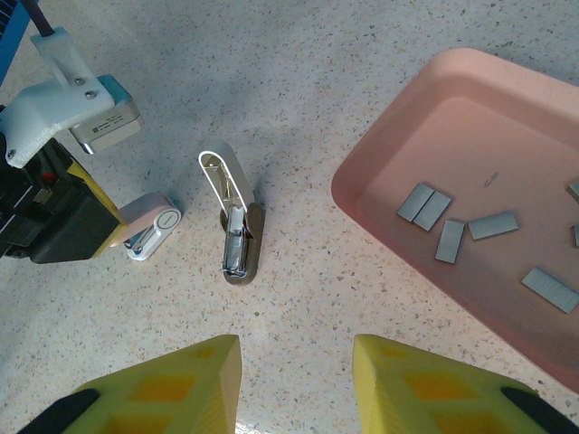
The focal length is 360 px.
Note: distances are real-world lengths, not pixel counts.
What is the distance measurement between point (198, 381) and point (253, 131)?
0.284 m

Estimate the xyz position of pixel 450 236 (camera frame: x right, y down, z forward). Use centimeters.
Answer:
(10.3, 1.0, 22.6)

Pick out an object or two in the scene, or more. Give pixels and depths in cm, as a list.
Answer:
- salmon-pink tray (380, 218): 25.4 cm

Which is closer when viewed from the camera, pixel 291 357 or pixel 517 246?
pixel 517 246

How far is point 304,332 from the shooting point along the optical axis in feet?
0.836

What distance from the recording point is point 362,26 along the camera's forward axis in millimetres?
311

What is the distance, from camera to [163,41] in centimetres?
42.4

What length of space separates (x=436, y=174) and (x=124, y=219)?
0.821 feet

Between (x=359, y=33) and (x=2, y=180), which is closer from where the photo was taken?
(x=2, y=180)

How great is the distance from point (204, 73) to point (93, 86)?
0.614 ft

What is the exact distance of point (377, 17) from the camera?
307mm

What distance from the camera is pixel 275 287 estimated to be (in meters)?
0.274

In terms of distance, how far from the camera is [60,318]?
360mm

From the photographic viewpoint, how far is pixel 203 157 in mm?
250

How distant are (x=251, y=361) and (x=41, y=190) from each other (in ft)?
0.591

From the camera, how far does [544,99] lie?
0.678 feet

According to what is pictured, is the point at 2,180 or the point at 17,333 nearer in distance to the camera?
the point at 2,180

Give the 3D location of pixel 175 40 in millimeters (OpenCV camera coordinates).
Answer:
(-137, -213, 415)
